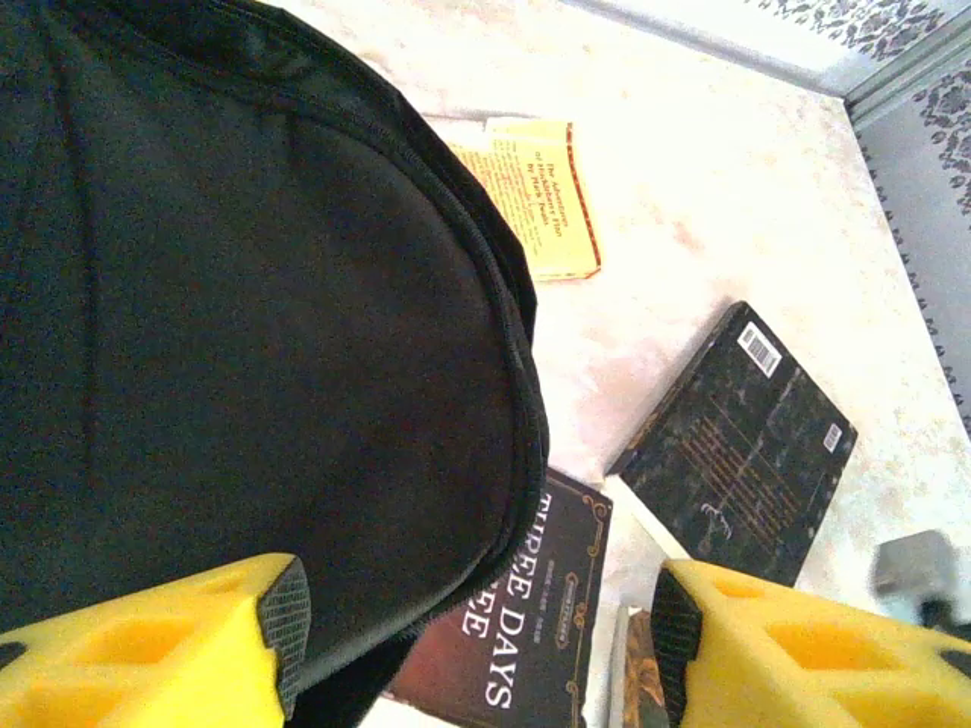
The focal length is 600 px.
Along the gripper's axis, how far is the bag near 229,304 ahead of the jaws?
a: 11 inches b: 6 inches c: 3 inches
Answer: b
Is the bag near 229,304 on the left or right of the gripper as seen in the photo?
a: right b: left
Answer: b
